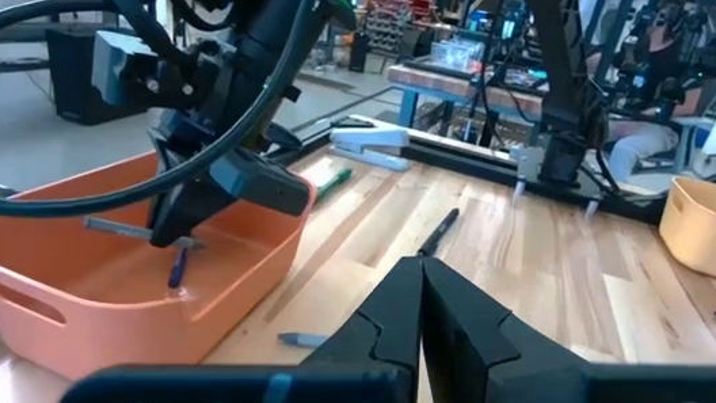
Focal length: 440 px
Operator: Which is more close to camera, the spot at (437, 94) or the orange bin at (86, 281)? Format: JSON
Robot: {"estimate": "orange bin at (86, 281)"}
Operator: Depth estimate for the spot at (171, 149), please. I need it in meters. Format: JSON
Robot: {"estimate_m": 0.300}
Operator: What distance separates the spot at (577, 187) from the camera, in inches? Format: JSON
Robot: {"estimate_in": 25.1}
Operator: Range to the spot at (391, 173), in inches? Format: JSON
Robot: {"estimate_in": 25.6}
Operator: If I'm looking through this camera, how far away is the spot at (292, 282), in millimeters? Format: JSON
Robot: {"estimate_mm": 375}
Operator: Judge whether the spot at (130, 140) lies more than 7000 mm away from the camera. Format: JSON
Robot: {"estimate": false}
